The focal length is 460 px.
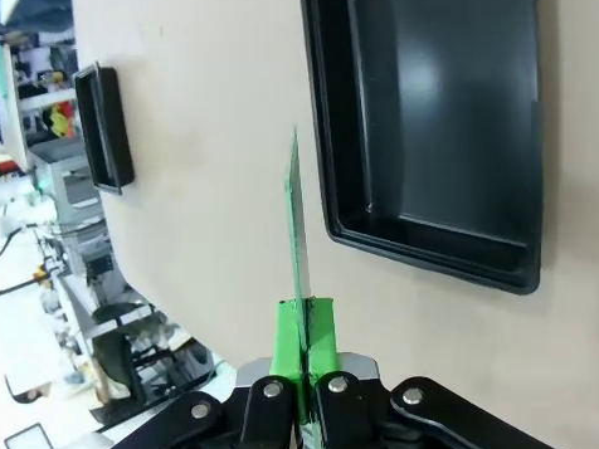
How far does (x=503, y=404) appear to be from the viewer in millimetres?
251

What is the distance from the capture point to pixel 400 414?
0.095 m

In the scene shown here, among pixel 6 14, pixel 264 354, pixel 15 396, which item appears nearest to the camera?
pixel 264 354

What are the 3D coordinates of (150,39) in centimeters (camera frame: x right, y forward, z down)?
(-16.9, 46.2, -20.4)

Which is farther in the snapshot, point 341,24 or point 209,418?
point 341,24

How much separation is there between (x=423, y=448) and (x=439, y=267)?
0.469 ft

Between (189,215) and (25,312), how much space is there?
89.41 inches

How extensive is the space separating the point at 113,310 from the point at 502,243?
8.846ft

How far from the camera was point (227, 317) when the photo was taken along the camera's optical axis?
0.509m

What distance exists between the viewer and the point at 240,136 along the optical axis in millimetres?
380

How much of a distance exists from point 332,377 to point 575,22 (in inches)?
6.98

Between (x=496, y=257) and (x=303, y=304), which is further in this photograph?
(x=496, y=257)

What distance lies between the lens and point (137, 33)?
1.588 ft

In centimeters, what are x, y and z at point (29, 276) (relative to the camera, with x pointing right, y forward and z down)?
(-160.9, 237.6, 31.3)

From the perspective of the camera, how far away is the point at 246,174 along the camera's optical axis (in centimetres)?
39.1

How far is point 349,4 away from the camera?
246mm

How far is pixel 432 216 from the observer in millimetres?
254

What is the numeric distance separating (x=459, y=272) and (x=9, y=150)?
2692mm

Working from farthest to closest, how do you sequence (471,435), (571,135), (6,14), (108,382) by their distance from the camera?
(108,382)
(6,14)
(571,135)
(471,435)

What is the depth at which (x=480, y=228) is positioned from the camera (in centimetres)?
23.1

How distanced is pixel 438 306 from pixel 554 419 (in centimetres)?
10.3

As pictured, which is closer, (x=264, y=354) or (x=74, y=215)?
(x=264, y=354)

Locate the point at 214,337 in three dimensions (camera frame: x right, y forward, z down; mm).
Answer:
(-108, 555, 142)
